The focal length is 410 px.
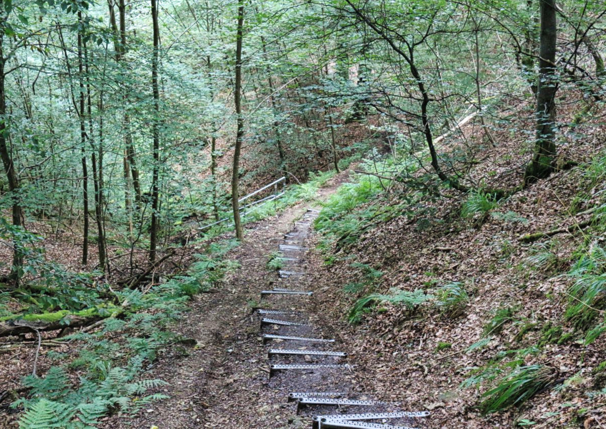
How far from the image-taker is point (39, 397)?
4.84m

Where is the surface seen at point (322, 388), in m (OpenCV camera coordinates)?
(0.24, 2.11, 4.94)

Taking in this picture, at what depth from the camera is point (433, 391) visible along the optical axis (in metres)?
4.48

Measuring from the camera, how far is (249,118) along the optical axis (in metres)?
15.6

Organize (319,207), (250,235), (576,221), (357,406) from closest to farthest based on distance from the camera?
(357,406), (576,221), (250,235), (319,207)

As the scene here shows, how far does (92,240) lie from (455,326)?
14.4m

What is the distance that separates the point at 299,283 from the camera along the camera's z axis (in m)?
9.68

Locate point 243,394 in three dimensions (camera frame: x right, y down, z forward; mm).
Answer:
(-709, 2151, 4879)

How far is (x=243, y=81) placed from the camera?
24469mm

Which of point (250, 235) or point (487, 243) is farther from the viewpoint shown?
point (250, 235)

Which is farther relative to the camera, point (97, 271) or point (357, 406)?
point (97, 271)

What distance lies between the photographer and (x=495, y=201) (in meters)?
7.75

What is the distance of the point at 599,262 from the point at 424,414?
7.98 ft

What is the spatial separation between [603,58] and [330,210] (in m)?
9.54

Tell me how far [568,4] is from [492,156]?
473 centimetres

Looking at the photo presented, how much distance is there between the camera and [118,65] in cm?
803

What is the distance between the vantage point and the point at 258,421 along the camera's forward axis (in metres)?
4.19

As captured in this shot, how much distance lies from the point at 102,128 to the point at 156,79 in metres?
1.87

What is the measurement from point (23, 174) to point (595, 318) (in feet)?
49.7

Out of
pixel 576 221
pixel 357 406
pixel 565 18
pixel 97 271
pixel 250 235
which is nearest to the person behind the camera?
pixel 357 406

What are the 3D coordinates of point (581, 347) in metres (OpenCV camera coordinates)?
(2.53, 1.21, 3.71)

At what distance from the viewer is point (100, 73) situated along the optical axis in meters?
6.68

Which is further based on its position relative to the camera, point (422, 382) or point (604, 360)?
point (422, 382)
